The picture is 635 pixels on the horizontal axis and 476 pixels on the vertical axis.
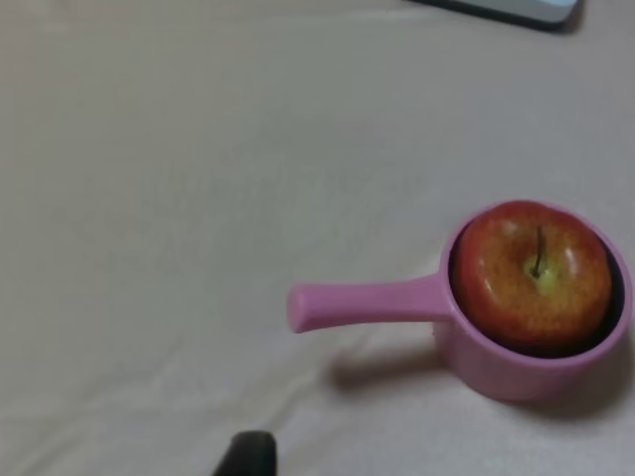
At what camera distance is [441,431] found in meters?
0.37

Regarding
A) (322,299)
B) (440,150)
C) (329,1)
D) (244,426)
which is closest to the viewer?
(322,299)

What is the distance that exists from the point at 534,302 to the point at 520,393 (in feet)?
0.16

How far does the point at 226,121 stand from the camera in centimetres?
46.5

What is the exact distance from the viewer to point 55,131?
17.98 inches

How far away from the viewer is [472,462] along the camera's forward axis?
0.36m

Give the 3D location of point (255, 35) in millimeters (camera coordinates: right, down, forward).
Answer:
(-40, -131, 501)

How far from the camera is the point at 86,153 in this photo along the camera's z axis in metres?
0.45

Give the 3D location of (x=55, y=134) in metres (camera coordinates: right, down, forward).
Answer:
(-0.153, -0.061, 0.456)

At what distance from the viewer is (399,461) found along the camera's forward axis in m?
0.36

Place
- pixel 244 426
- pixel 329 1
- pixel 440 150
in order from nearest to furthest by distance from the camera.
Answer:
pixel 244 426 < pixel 440 150 < pixel 329 1

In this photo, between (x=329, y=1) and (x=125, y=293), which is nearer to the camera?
(x=125, y=293)

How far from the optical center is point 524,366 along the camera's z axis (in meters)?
0.34

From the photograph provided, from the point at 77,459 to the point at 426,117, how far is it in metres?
0.27

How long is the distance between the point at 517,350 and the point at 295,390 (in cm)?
10.7

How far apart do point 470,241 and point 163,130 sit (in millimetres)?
203

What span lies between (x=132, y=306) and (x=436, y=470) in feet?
0.56

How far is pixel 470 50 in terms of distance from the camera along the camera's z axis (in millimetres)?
500

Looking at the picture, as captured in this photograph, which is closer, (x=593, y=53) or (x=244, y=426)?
(x=244, y=426)

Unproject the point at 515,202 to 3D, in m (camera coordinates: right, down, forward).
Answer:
(0.093, -0.017, 0.368)

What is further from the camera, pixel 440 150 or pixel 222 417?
pixel 440 150

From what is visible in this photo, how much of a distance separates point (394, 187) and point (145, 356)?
0.543 ft

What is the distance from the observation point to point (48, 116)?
46.3cm
